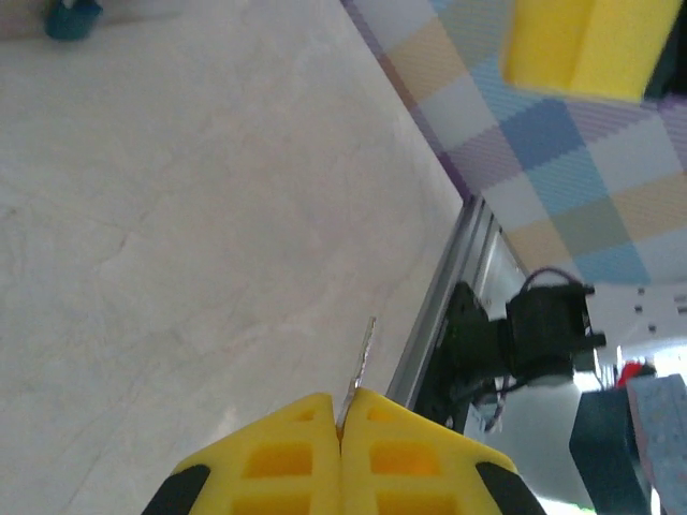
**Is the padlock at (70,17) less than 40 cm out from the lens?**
yes

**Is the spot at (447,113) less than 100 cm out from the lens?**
yes

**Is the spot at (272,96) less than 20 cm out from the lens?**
no

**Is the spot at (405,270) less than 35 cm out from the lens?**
no

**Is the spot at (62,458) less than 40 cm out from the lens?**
yes

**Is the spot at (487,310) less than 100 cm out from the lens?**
yes

